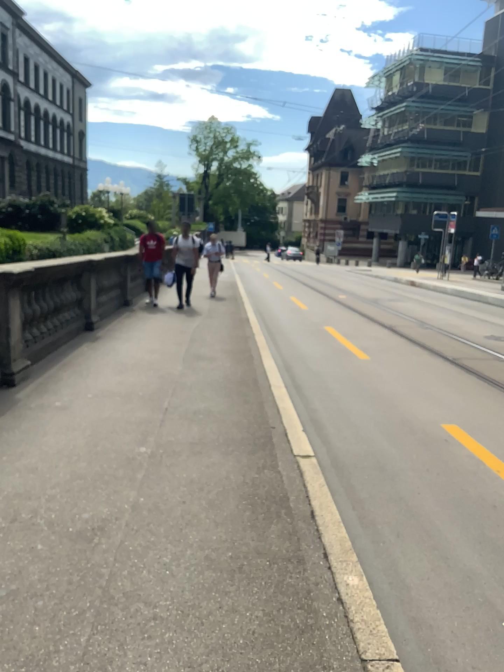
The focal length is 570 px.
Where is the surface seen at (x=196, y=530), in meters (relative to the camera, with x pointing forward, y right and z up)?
(2.97, -0.28, -1.06)

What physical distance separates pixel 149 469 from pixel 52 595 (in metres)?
1.38

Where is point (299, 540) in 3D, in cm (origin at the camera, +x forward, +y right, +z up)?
(295, 25, -111)

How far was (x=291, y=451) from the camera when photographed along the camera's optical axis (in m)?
4.20

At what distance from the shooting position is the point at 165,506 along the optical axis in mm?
3213

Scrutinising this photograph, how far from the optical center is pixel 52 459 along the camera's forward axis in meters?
3.77

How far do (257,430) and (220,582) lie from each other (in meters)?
2.21

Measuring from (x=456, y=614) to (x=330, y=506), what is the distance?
969mm

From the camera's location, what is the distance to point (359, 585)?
102 inches

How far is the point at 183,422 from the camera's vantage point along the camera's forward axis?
15.5ft

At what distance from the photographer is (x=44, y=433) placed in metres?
4.24

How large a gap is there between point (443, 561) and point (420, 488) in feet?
3.09

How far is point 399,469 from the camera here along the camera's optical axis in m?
4.26

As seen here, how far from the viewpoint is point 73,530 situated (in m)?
2.88

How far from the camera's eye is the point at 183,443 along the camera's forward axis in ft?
13.9

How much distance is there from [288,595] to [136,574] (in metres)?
0.68

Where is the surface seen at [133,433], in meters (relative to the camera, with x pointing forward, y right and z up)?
(4.39, -0.91, -0.81)
